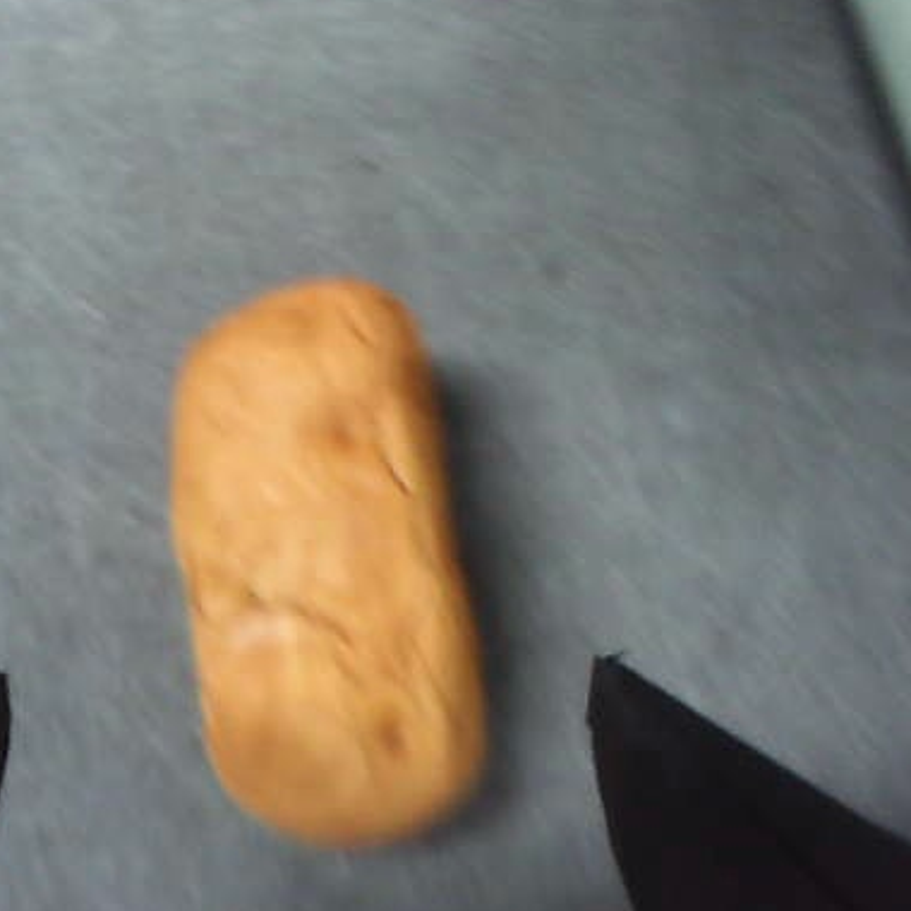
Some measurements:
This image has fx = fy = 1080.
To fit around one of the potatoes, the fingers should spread 0.045m.
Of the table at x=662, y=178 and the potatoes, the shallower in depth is the potatoes.
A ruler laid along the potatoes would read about 0.094m.
